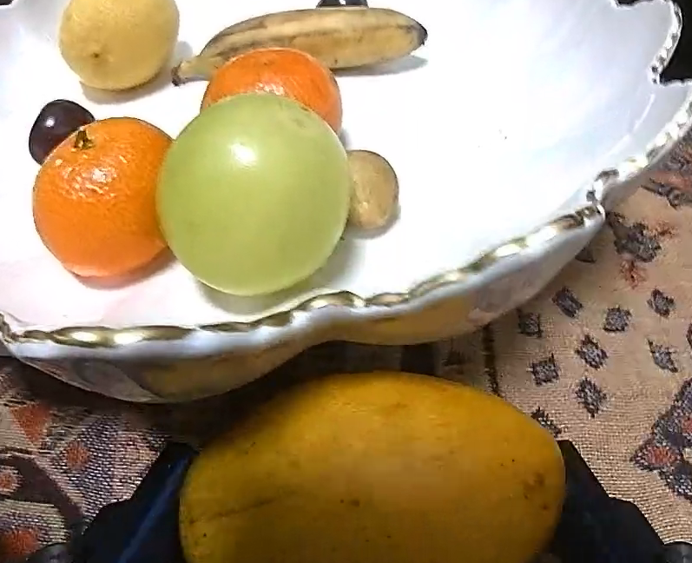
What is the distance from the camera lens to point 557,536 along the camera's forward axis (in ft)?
0.30

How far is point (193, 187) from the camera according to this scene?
0.12 meters

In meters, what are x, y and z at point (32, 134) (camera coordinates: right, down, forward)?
(-0.118, -0.056, 0.172)

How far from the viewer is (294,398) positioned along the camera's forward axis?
0.326ft

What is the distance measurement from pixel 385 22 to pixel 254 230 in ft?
0.43

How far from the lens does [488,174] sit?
0.549 ft

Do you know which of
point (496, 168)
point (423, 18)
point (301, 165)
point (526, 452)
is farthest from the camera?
point (423, 18)

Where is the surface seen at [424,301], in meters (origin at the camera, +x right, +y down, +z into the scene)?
(0.011, 0.003, 0.075)

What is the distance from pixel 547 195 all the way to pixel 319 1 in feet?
0.52

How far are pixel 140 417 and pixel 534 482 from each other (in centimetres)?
9.8

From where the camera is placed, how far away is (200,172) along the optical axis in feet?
0.38

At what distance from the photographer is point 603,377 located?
13.1 cm

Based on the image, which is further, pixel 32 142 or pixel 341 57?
pixel 341 57

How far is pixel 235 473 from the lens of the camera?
9.1cm

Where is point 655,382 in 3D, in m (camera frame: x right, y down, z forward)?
(0.085, 0.027, 0.128)

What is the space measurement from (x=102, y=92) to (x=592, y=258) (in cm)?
21.5

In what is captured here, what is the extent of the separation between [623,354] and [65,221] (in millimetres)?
158

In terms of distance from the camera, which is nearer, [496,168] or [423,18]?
[496,168]

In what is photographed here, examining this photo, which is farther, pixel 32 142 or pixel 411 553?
pixel 32 142

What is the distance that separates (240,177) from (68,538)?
3.80 inches

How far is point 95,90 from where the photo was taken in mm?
217

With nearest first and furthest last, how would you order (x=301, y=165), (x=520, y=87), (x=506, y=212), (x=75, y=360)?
(x=75, y=360), (x=301, y=165), (x=506, y=212), (x=520, y=87)

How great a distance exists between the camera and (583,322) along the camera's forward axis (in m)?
0.14
